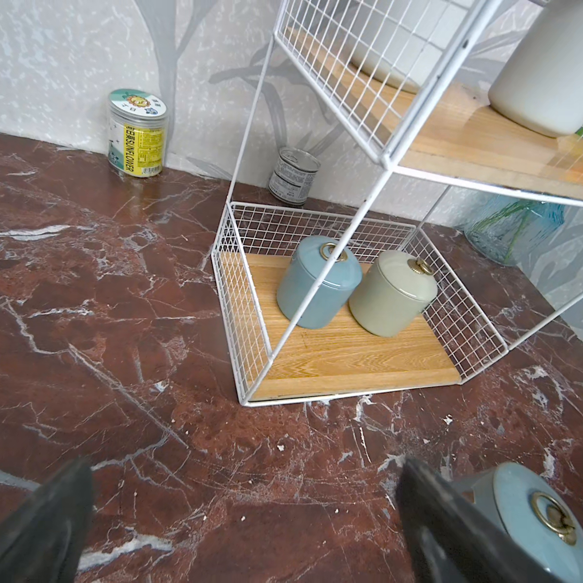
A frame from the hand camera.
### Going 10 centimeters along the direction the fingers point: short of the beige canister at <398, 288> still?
Yep

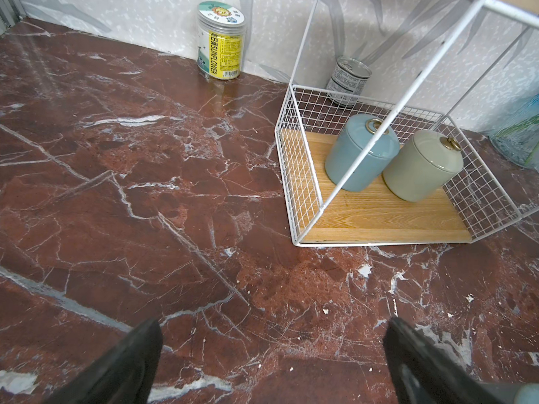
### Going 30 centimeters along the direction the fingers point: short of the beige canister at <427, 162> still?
Nope

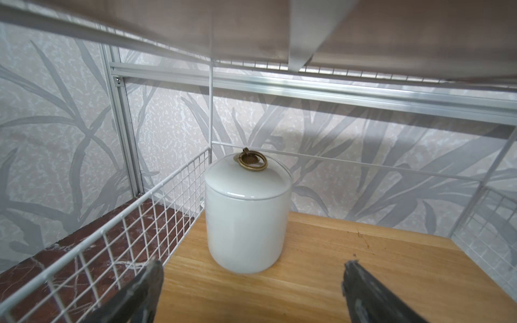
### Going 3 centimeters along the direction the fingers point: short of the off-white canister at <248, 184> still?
Yep

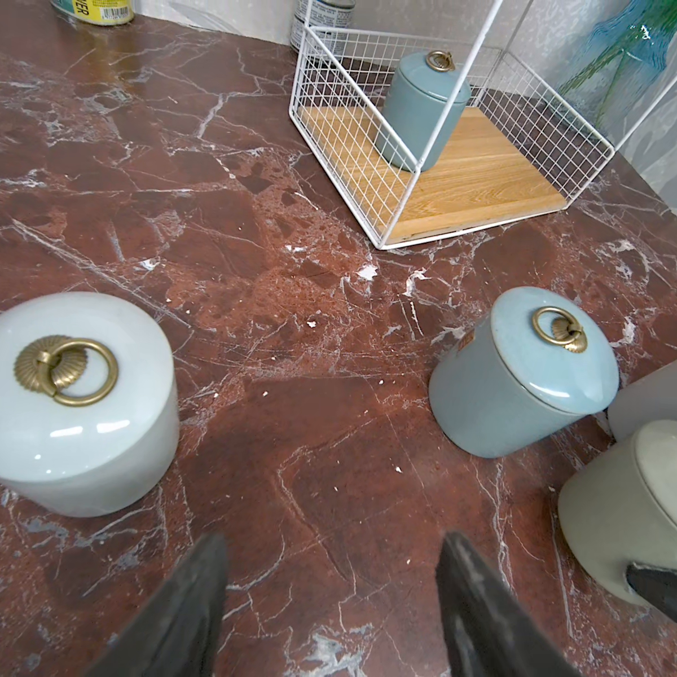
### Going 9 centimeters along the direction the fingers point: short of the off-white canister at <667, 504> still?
Nope

